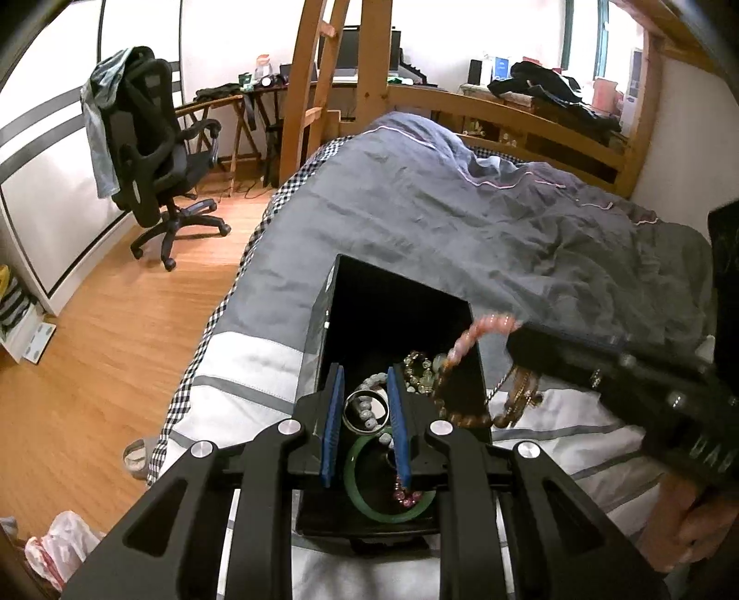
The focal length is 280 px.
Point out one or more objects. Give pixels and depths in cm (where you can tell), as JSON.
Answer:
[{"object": "open black jewelry box", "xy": [393, 296], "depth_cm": 21.7}, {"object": "grey duvet", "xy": [462, 217], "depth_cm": 39.4}, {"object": "yellowish crystal bracelet", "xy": [418, 369]}, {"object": "green jade bangle", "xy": [365, 501]}, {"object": "grey beaded bracelet", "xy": [370, 381]}, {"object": "black office chair", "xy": [153, 153], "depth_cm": 81.6}]

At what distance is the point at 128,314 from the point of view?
928mm

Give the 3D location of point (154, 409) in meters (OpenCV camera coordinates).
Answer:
(-0.686, 0.329, 0.689)

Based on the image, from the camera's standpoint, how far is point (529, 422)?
8.41 inches

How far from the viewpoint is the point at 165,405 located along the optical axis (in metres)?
0.708

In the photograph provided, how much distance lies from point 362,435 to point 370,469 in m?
0.026

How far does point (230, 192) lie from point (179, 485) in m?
2.005

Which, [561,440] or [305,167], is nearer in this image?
[561,440]

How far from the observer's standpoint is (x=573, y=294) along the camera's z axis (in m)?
0.304

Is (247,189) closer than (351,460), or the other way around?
(351,460)

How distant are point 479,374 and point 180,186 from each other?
1.352 meters

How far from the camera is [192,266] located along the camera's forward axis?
116.2cm

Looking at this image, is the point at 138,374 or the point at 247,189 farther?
the point at 247,189

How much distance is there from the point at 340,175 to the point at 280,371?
11.75 inches

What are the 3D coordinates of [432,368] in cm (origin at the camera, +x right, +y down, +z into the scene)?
(5.8, 5.4, 24.7)

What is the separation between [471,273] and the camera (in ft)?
1.015

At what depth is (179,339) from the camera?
34.81 inches

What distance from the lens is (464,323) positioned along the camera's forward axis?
0.221 metres
